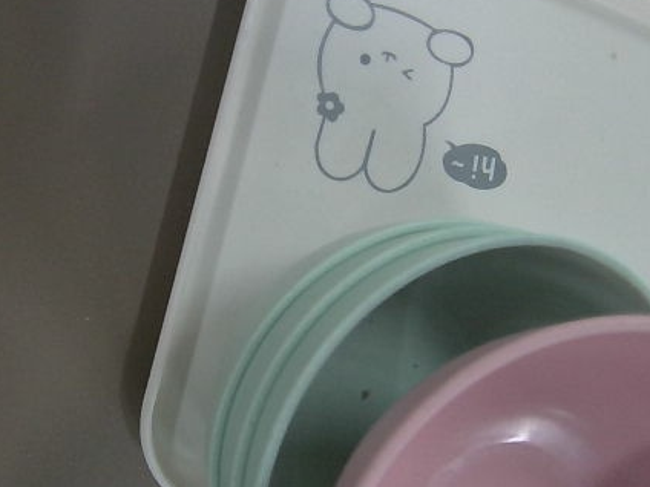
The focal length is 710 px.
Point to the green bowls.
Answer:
[384, 323]

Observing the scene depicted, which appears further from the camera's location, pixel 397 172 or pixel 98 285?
pixel 397 172

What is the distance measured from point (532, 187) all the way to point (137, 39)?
16.0cm

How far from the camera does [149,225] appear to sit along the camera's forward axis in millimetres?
231

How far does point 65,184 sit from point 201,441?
99 mm

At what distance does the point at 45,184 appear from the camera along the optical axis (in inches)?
8.55

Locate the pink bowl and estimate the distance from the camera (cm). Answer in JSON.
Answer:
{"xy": [537, 478], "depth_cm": 22.0}

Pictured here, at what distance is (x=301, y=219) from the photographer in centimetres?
25.0

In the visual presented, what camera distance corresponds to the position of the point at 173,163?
9.13 inches

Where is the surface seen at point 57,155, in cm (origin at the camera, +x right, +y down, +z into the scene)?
(-8.4, -2.8, 21.7)

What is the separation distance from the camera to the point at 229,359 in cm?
24.5

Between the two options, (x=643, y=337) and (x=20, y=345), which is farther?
(x=20, y=345)

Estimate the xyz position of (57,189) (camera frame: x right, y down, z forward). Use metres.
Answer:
(-0.084, -0.017, 0.219)

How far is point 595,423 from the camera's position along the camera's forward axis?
214mm

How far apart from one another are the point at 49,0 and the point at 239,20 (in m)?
0.060

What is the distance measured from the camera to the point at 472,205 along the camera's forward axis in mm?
277

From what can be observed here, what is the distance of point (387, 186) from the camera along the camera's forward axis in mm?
262

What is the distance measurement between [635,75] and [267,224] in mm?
164

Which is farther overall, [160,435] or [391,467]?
[160,435]
